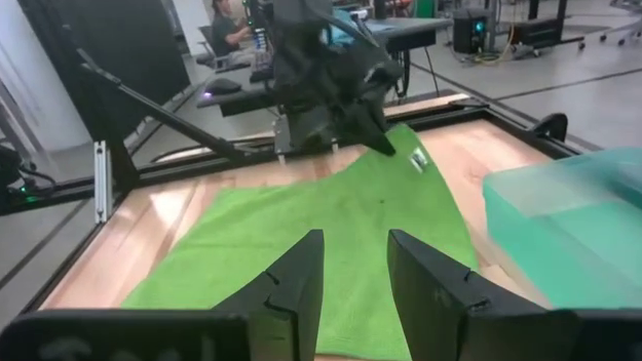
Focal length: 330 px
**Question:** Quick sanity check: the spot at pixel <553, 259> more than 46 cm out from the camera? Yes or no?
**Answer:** no

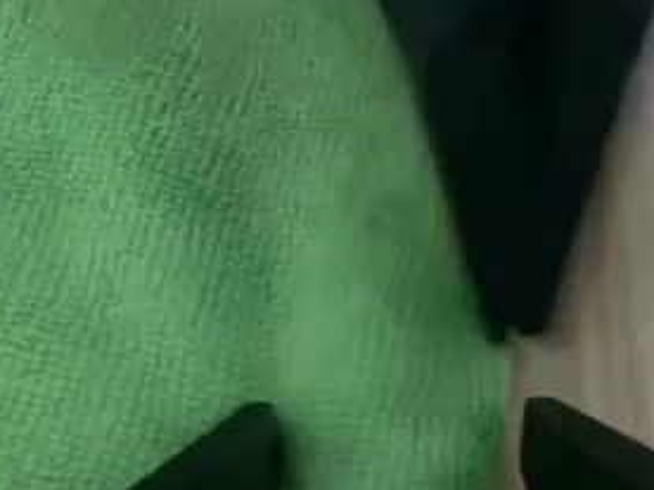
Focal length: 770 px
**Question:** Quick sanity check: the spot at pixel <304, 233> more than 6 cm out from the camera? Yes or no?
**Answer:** yes

